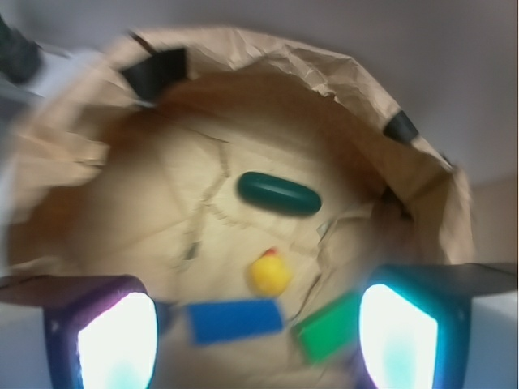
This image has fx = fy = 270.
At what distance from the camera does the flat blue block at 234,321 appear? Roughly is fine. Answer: About 20 cm
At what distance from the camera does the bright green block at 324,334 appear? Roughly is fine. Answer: About 20 cm
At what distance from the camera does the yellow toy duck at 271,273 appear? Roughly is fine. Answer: About 21 cm
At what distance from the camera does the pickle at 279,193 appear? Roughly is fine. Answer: About 22 cm
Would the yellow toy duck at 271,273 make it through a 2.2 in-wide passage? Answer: Yes
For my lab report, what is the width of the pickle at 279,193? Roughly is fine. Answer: About 3 cm
